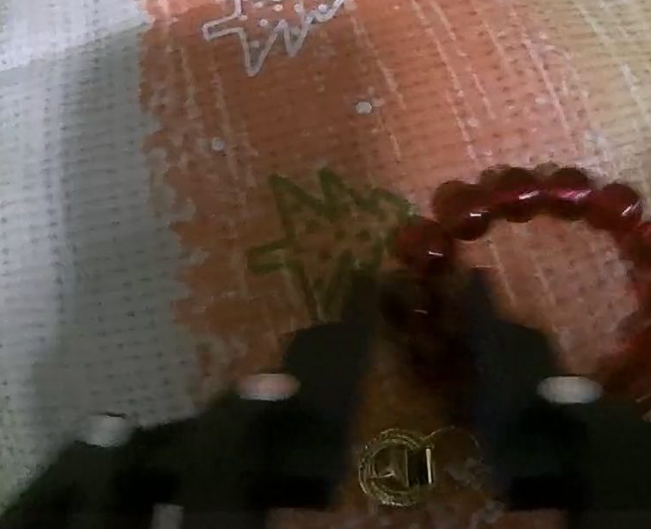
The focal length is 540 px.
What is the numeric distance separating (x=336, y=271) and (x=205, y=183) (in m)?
0.040

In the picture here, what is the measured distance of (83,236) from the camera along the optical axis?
13.4 cm

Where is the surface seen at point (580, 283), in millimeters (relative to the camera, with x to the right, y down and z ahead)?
(60, 6, 117)

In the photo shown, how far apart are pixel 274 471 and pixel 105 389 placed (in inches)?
2.65

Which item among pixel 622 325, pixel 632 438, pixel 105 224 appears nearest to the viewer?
pixel 632 438

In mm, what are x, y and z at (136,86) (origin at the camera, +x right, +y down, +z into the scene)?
(-56, -48, 143)

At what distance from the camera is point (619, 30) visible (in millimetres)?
130

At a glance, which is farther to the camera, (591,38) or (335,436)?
(591,38)

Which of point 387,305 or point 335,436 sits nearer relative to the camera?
point 335,436

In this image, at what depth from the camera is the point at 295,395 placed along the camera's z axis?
8.6 centimetres

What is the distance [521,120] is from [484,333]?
0.063 meters

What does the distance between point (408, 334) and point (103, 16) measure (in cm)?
13.4

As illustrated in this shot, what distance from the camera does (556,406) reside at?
7.5 cm

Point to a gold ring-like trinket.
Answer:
[398,469]

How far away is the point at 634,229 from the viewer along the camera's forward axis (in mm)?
116

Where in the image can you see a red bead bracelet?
[582, 189]

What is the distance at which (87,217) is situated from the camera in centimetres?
13.5

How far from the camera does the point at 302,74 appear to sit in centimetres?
13.8

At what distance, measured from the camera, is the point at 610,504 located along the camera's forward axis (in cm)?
5.6
